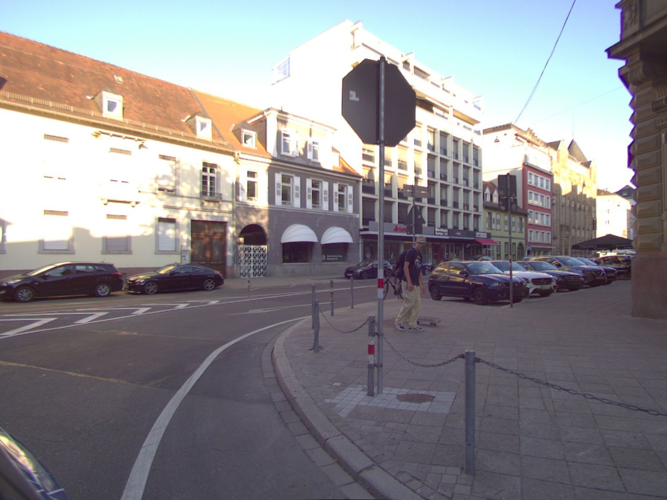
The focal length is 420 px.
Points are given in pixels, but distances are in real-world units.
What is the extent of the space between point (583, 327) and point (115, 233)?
22.7 m

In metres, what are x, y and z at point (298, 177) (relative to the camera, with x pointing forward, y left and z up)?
(31.86, 2.63, 5.39)

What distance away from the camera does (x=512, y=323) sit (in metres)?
8.21

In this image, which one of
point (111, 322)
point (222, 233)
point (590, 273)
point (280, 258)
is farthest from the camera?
point (280, 258)

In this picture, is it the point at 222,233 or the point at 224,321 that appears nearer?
the point at 224,321

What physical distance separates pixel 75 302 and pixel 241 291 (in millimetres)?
7736

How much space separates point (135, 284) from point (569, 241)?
77.7m

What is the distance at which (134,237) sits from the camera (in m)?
23.6

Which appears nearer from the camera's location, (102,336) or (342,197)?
(102,336)

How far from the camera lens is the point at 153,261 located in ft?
79.7

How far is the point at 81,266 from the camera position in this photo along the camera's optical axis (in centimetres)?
1789

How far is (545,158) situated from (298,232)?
5717 cm

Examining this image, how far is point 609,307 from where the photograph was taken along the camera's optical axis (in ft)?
33.1

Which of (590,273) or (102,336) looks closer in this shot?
(102,336)

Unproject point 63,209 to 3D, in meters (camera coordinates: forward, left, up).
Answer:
(21.22, 13.37, 1.94)

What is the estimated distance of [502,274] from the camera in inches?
528

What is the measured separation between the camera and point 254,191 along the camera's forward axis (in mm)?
31790

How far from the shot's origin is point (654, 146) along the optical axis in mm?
7967

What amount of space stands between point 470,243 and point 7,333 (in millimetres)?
47998

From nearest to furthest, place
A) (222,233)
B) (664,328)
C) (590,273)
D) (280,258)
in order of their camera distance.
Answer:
(664,328)
(590,273)
(222,233)
(280,258)

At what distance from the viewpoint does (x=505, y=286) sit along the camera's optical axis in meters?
12.4

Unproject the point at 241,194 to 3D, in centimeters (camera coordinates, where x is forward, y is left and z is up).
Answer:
(2828, 618, 365)

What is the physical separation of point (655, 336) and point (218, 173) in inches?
989
